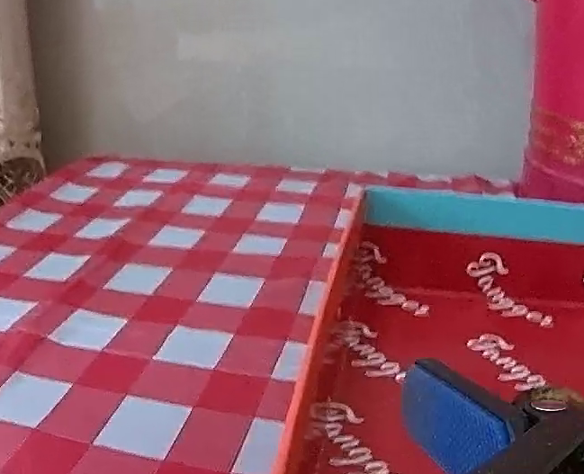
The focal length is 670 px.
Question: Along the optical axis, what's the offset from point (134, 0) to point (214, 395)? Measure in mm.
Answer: -322

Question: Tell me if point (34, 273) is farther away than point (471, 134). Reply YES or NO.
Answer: NO

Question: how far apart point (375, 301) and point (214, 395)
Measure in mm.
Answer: 115

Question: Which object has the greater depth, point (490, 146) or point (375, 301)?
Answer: point (490, 146)

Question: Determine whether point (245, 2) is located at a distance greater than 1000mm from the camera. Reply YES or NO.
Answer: NO

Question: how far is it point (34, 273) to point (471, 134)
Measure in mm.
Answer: 394

